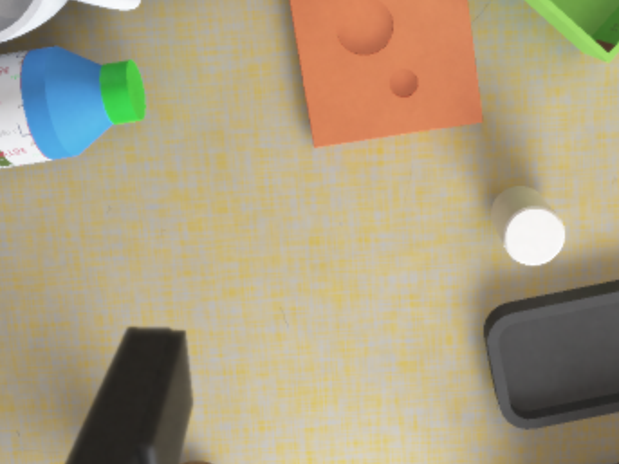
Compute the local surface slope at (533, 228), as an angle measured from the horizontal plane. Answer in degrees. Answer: 0°.
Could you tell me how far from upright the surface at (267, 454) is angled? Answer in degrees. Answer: 90°.
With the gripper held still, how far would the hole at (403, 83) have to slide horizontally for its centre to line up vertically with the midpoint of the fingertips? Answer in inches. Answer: 0.6 inches.
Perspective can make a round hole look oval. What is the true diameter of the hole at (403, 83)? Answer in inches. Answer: 0.6 inches.
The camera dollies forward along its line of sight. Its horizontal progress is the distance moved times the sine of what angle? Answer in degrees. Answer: 18°.
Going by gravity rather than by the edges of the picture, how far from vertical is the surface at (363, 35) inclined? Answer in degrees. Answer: 90°.
